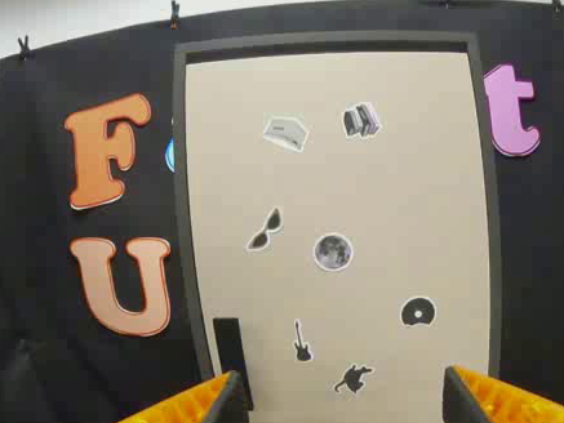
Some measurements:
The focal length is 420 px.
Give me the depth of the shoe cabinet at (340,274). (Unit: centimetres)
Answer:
Approximately 46.2 centimetres
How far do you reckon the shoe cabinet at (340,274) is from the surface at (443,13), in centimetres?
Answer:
Approximately 108.0 centimetres
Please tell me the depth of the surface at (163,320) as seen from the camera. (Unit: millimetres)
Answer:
Approximately 1017 millimetres
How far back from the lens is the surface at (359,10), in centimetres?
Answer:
Approximately 107.9 centimetres
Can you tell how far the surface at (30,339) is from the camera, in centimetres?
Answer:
Approximately 104.9 centimetres
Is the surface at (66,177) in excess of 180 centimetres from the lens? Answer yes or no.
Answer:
No
